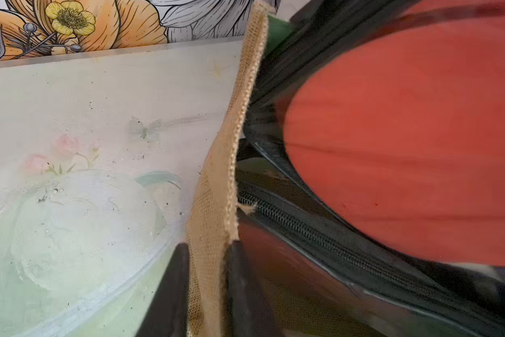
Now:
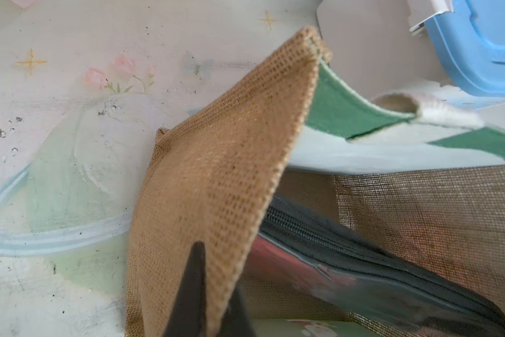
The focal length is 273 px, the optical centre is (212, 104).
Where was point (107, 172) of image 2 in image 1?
[47, 265]
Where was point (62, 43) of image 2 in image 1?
[3, 135]
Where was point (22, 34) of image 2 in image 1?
out of view
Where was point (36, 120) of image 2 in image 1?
out of view
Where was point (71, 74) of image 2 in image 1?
[11, 165]
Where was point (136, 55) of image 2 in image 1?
[80, 131]
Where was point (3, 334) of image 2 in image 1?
out of view
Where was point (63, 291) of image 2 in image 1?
out of view
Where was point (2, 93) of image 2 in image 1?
out of view
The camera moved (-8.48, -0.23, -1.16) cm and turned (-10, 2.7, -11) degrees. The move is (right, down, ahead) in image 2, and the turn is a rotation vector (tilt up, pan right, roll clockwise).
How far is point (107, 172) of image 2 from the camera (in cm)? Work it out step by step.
In image 1: (47, 265)
Lens distortion: small, but non-square pixels can throw off triangulation
Depth by eye ≈ 29.2 cm
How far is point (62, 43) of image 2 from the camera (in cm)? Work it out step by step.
In image 1: (3, 135)
Lens distortion: small
Corrected for the turn = (3, 135) rotated by (10, -2.7, 11) degrees = (-18, 44)
Parallax in x = -18 - 62 = -80 px
Pixels from centre = -18 - 212 = -230 px
Depth = (focal length · move right - pixels from centre · move ahead) / parallax = (273 · (-8.48) - (-230) · (-1.16)) / (-80) = (-2315.04 - 266.8) / (-80) = -2581.84 / (-80) = 32.3 cm
